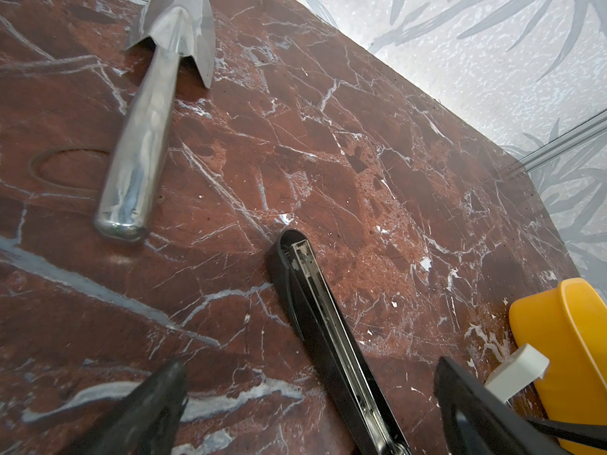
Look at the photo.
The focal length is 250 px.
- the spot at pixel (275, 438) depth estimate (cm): 14.5
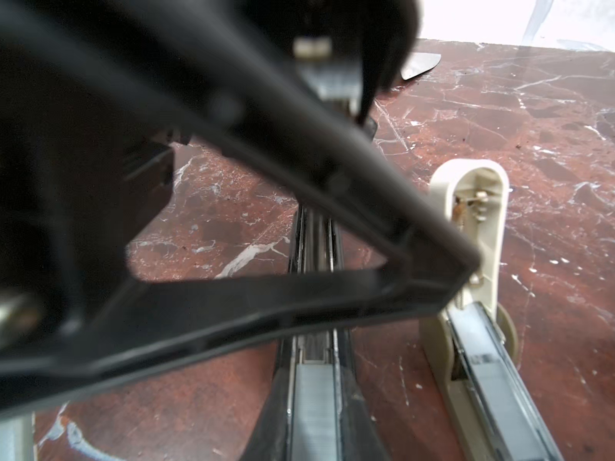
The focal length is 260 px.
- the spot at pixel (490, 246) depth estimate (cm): 9.9
